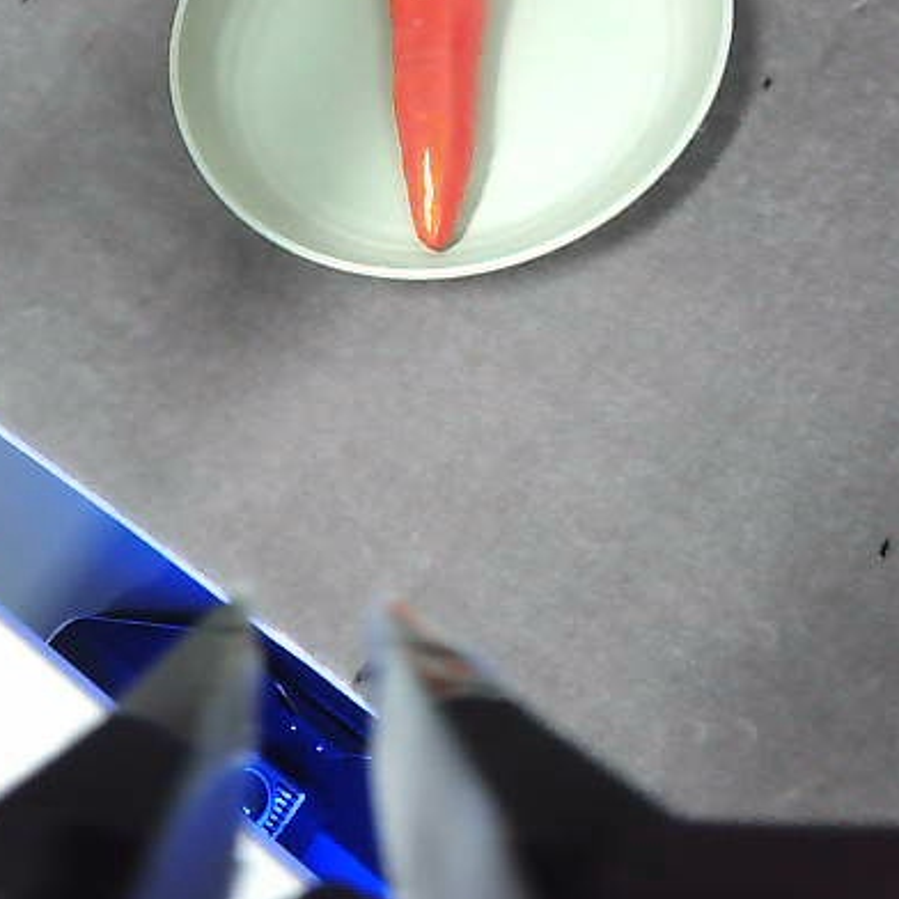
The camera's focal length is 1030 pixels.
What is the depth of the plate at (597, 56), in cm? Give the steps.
True span ≈ 19.2 cm
Edge pixels: (170, 75), (721, 75)
Span in pixels = 721 − 170 = 551 px
Distance = focal length × true span ÷ span in pixels = 1030 × 19.2 ÷ 551 = 35.9 cm
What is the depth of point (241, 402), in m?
0.366
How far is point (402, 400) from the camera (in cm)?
35.5
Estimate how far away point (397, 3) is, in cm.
36.5
